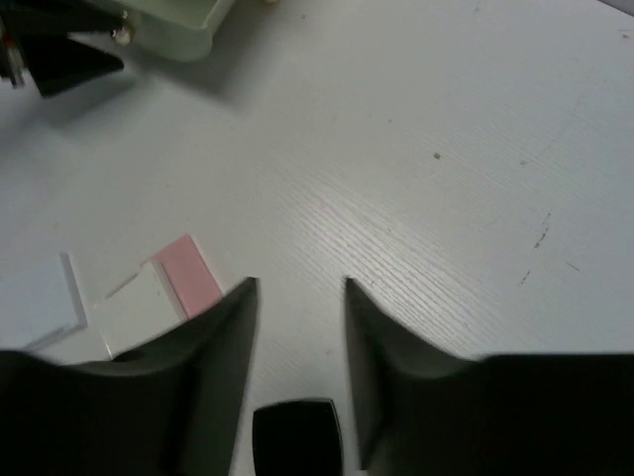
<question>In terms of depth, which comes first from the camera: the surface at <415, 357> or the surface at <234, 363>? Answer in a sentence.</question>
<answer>The surface at <415, 357> is nearer.</answer>
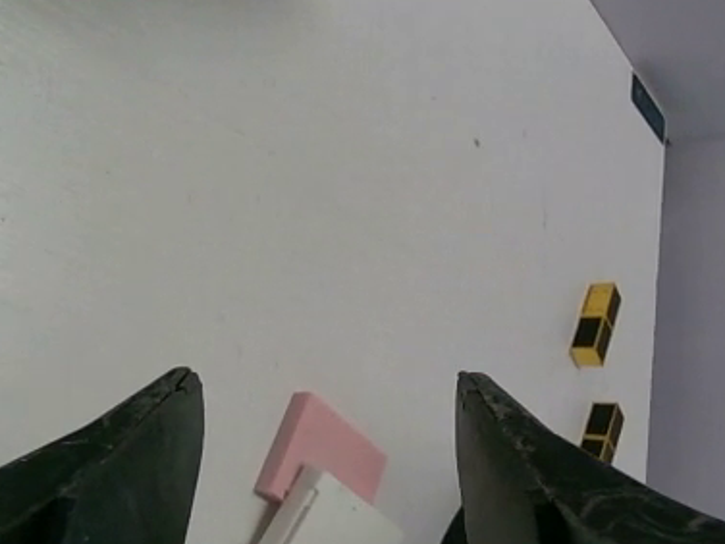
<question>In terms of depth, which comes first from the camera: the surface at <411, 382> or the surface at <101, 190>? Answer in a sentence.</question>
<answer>The surface at <101, 190> is nearer.</answer>
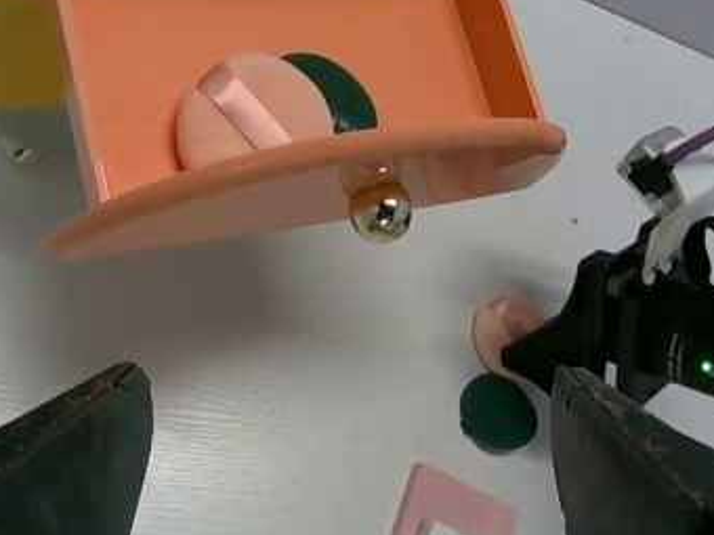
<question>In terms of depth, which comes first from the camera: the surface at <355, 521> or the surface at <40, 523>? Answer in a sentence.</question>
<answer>The surface at <40, 523> is nearer.</answer>
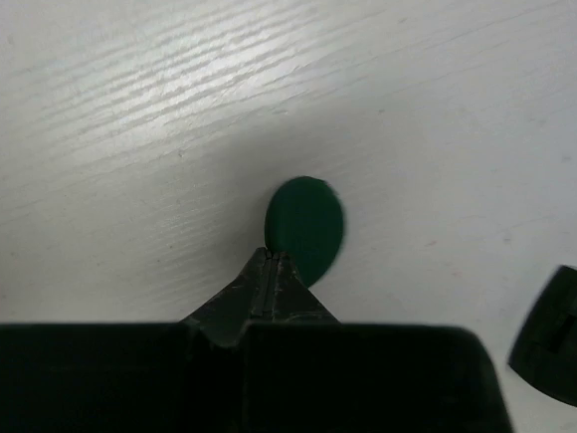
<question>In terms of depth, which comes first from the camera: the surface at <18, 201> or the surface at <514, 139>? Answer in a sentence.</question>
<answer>The surface at <18, 201> is nearer.</answer>
